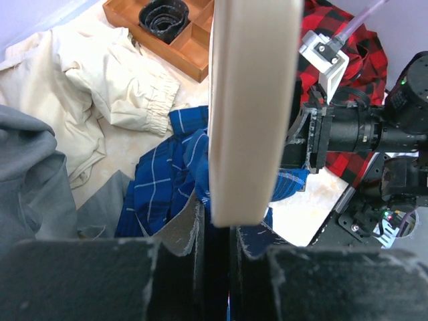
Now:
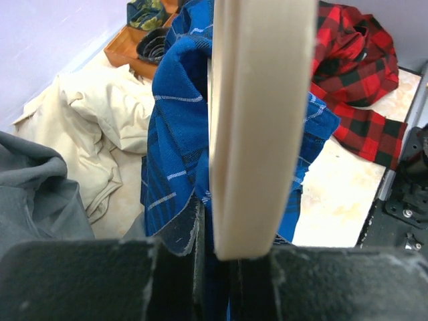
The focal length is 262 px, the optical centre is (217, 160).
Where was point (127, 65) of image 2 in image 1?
[126, 29]
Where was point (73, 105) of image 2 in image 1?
[67, 74]
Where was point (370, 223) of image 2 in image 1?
[322, 230]
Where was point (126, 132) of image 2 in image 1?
[117, 107]
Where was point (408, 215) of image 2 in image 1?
[354, 229]
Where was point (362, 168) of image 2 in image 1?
[329, 181]
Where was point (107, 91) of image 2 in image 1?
[104, 63]
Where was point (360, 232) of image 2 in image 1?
[313, 237]
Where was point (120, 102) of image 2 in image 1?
[115, 75]
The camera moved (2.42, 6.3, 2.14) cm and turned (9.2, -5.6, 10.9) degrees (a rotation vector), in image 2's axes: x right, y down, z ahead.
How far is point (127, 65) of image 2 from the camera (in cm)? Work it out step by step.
In image 1: (126, 29)
Lens distortion: small
Without the rotation = (126, 29) rotated by (-9.2, 5.6, -10.9) degrees = (141, 96)
Parallax in y = 96 - 65 = 31 px
Pixels from centre = 96 - 160 = -64 px
Depth = (focal length * move down - pixels from centre * move ahead) / parallax = (262 * 6.3 - (-64) * 2.14) / 31 = (1650.6 - (-136.96)) / 31 = 1787.56 / 31 = 57.7 cm
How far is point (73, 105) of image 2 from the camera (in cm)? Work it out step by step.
In image 1: (67, 74)
Lens distortion: small
Without the rotation = (67, 74) rotated by (-9.2, 5.6, -10.9) degrees = (95, 146)
Parallax in y = 146 - 105 = 41 px
Pixels from centre = 146 - 160 = -14 px
Depth = (focal length * move down - pixels from centre * move ahead) / parallax = (262 * 6.3 - (-14) * 2.14) / 41 = (1650.6 - (-29.96)) / 41 = 1680.56 / 41 = 41.0 cm
